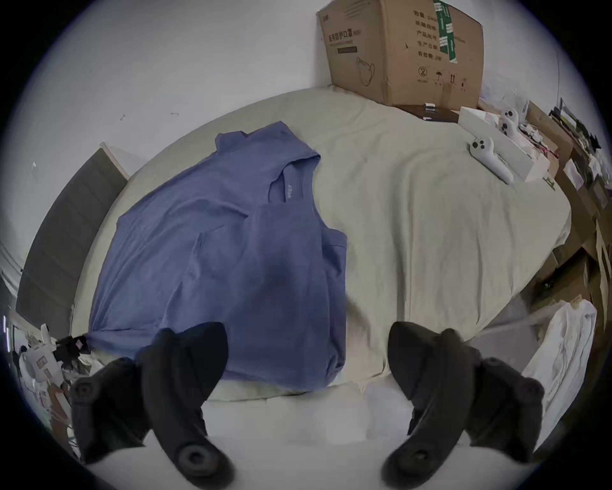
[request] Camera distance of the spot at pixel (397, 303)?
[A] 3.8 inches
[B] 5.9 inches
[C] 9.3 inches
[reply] [B]
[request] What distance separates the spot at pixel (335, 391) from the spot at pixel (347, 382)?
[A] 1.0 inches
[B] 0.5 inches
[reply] [B]
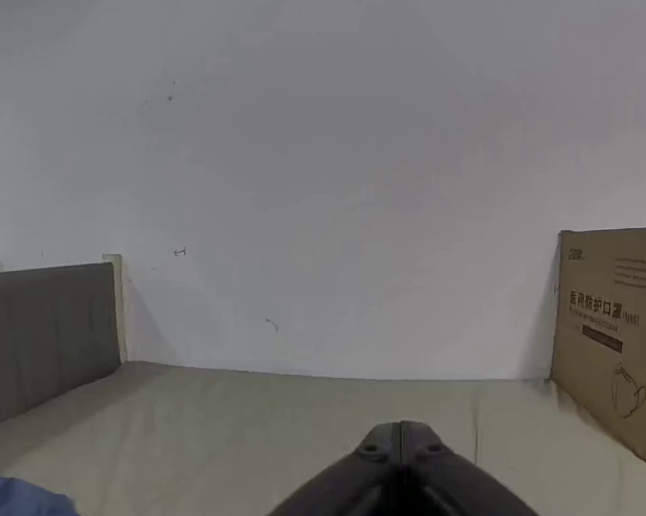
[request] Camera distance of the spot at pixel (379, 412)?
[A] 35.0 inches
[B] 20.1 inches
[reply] [A]
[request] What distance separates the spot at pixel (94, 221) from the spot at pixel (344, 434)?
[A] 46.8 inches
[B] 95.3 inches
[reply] [A]
